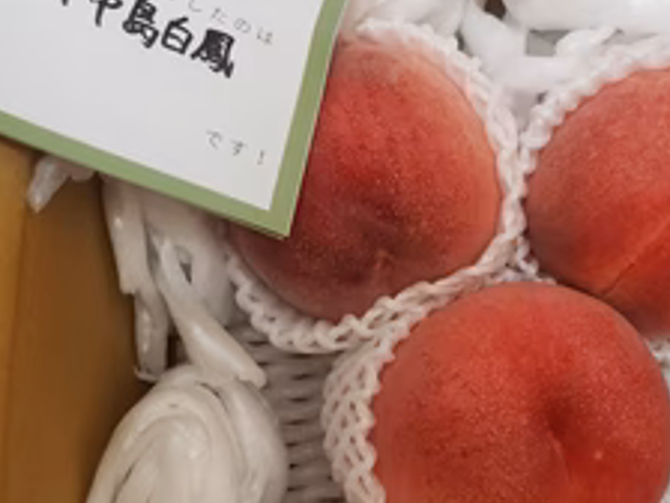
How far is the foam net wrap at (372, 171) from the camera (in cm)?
29.5
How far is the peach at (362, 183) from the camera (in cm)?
28.9
